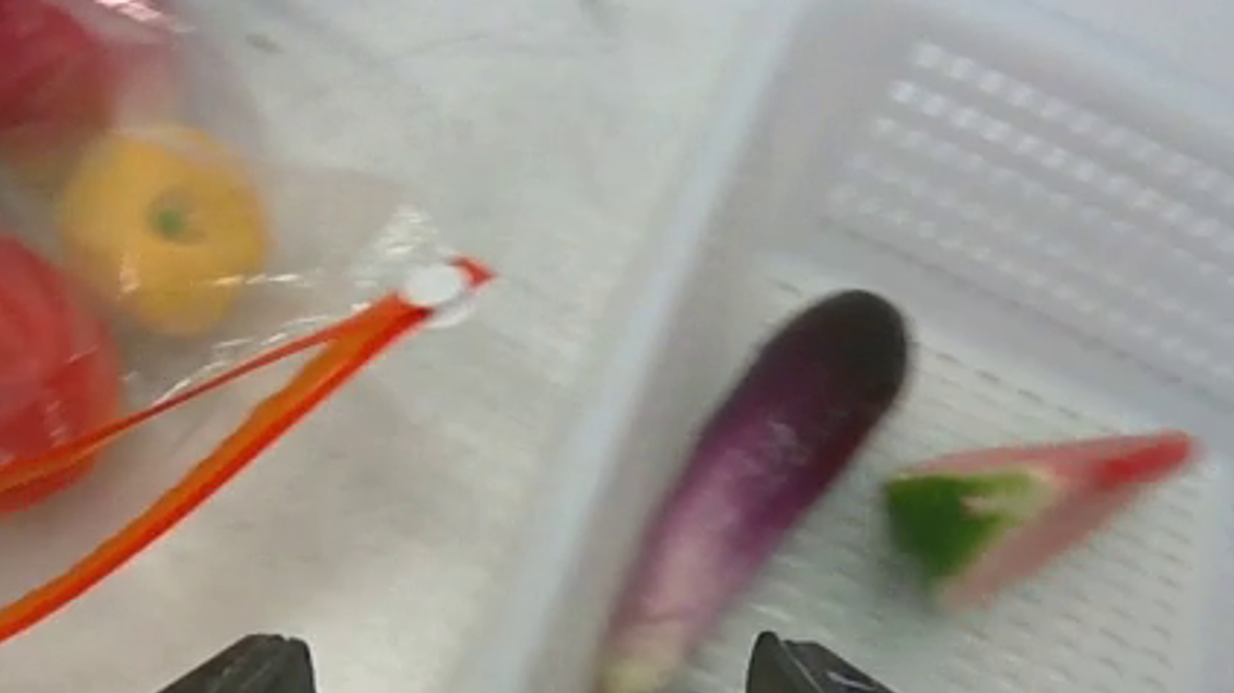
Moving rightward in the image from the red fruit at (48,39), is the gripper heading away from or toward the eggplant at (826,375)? Toward.
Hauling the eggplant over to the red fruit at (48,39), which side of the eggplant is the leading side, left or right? Left.
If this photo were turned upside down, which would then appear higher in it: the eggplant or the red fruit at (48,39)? The eggplant.
